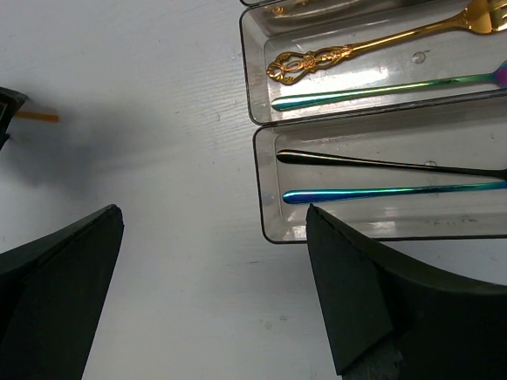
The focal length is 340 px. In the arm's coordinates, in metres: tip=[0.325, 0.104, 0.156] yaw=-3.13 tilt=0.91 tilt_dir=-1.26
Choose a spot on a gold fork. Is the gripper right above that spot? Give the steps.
Gold fork: pixel (367, 44)
Spot straight below the gripper: (281, 192)
Error right in the picture: about 0.064 m
Error up in the picture: about 0.113 m
Picture right, in the arm's axes = (cos(yaw), sin(yaw)) = (cos(-3.13), sin(-3.13)) = (-1.000, -0.012)
Picture up, in the arm's axes = (-sin(yaw), cos(yaw)) = (0.012, -1.000)
Move = error right * picture right + error up * picture up = 0.064 * (-1.000, -0.012) + 0.113 * (0.012, -1.000) = (-0.063, -0.114) m
Target = tip + move = (0.325, 0.104) + (-0.063, -0.114) = (0.262, -0.010) m
Length of the move = sqrt((-0.063)^2 + (-0.114)^2) = 0.130 m
Lined up (within 0.02 m)? 0.130 >= 0.02, so no
